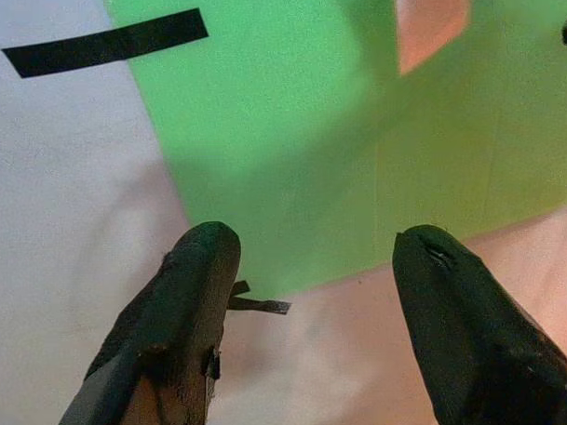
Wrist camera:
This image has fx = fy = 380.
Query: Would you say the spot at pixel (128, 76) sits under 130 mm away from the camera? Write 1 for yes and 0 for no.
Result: 0
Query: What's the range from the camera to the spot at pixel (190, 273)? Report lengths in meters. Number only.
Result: 0.073
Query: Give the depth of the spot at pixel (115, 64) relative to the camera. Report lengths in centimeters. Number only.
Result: 20.7
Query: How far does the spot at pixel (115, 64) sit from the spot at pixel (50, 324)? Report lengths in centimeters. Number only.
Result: 20.7
